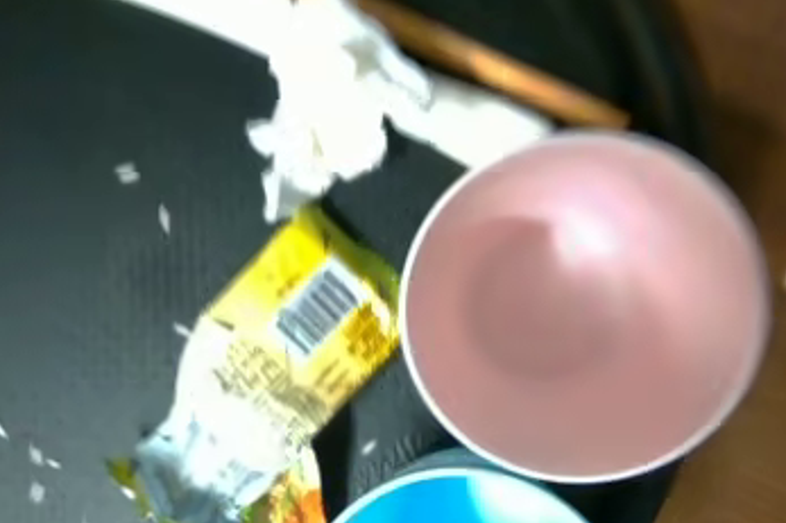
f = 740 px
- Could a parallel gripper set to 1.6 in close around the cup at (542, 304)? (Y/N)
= N.
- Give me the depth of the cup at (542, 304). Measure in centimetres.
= 22.4
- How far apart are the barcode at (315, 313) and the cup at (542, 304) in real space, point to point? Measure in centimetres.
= 7.0
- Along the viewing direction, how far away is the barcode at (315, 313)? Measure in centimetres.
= 23.1
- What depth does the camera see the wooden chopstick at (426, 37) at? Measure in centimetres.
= 23.3
